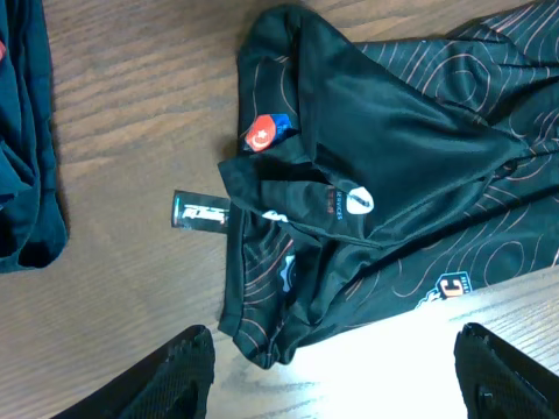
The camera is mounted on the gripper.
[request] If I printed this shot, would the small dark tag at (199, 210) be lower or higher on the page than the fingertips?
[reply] higher
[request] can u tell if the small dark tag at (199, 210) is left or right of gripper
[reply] left
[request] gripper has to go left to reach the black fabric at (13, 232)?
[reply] yes
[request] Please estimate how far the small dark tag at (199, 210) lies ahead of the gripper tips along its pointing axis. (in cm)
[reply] 21.0 centimetres
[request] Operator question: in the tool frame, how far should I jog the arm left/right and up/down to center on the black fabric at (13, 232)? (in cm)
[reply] 23.6 centimetres left / 6.3 centimetres down
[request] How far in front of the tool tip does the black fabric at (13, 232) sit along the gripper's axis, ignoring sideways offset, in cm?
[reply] 16.7 centimetres
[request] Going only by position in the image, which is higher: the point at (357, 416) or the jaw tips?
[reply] the jaw tips
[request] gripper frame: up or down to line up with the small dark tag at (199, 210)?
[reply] down
